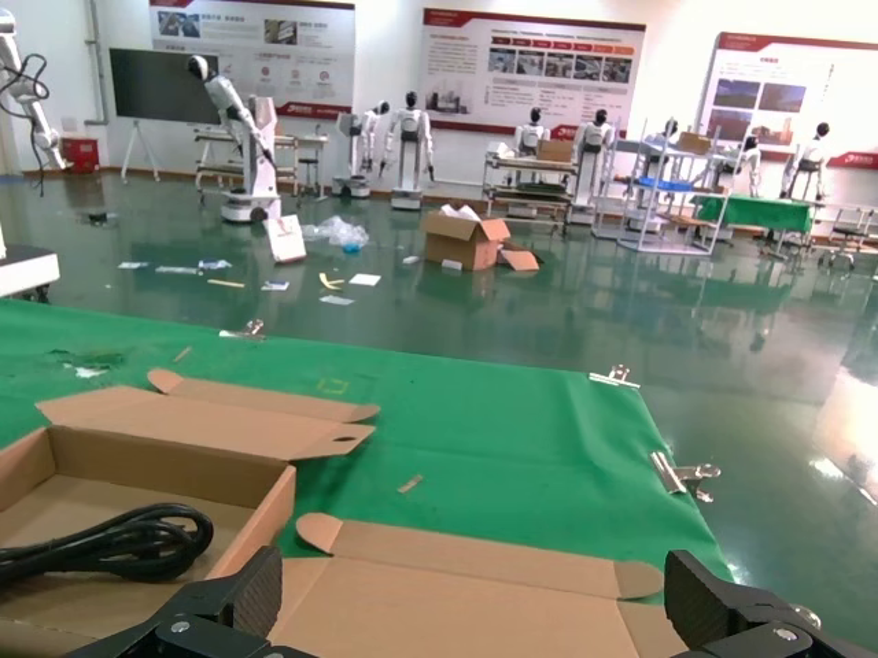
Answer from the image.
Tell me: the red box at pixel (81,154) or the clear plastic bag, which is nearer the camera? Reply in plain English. Out of the red box at pixel (81,154) and the clear plastic bag, closest to the camera is the clear plastic bag.
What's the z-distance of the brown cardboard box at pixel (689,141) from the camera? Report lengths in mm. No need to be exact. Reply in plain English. The brown cardboard box at pixel (689,141) sits 5746 mm from the camera.
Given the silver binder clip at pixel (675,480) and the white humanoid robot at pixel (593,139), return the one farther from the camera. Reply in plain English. Of the silver binder clip at pixel (675,480) and the white humanoid robot at pixel (593,139), the one sitting further away is the white humanoid robot.
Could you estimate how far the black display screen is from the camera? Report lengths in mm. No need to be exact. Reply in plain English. The black display screen sits 6773 mm from the camera.
